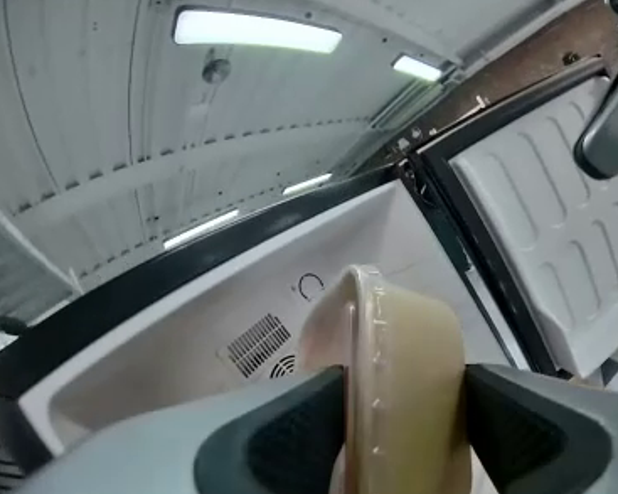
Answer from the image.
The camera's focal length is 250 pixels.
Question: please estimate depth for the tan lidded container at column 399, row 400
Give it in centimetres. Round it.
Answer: 7cm

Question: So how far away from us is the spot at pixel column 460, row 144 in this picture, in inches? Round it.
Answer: 10in

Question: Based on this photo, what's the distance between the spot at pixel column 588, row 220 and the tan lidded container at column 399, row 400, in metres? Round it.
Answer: 0.42m

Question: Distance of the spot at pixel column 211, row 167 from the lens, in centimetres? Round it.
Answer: 334cm

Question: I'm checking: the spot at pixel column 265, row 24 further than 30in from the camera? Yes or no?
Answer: Yes

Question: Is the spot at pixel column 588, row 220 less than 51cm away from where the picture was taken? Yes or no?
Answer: Yes

